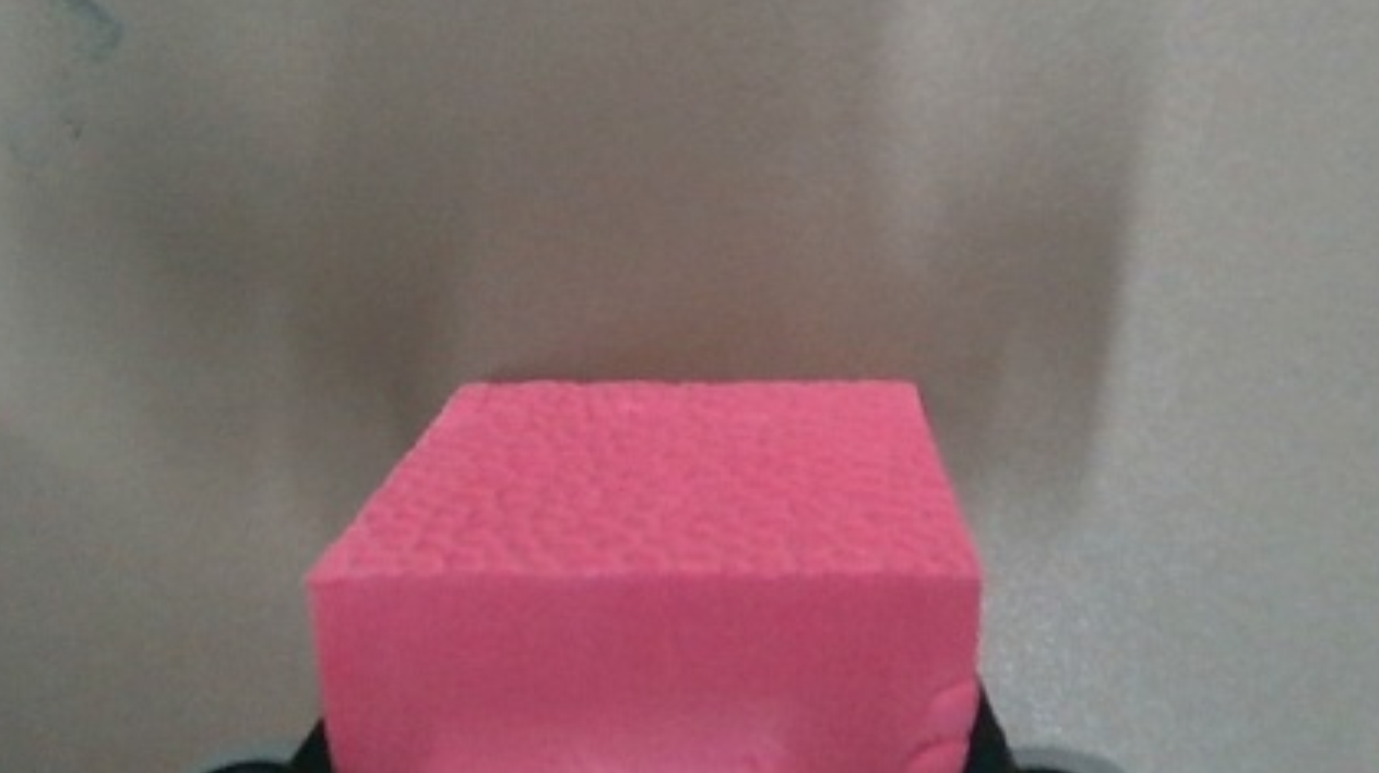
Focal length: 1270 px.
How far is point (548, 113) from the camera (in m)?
0.164
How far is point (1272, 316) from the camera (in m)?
0.165
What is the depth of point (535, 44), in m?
0.163
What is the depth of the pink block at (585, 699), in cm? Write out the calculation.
Real size ≈ 5.7 cm
Edge pixels: (325, 699), (974, 699)
Size in the image = 974 - 325 = 649 px
Depth = focal length · real size / size in the image = 1270 · 5.7 / 649 = 11.2 cm
